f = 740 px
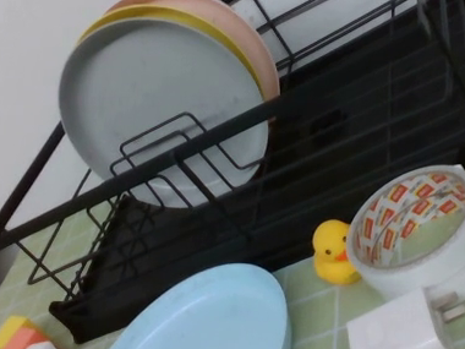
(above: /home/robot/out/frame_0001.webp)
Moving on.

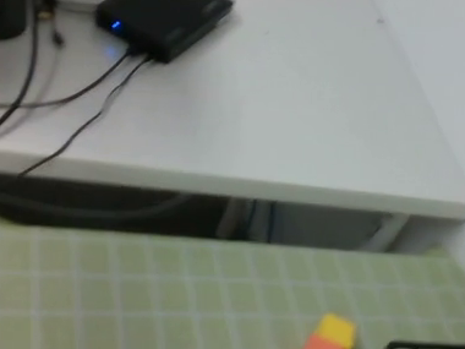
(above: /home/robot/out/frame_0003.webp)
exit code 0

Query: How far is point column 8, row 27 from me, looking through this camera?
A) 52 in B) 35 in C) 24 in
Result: B) 35 in
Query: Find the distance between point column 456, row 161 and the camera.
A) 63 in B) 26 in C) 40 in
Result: C) 40 in
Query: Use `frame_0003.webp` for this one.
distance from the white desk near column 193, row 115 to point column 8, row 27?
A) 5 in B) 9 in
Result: B) 9 in
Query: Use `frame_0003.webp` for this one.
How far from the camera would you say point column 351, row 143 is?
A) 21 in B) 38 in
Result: B) 38 in
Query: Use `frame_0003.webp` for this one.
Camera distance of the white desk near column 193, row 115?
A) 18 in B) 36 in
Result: B) 36 in
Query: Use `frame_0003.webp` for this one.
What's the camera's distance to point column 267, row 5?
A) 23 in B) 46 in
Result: B) 46 in
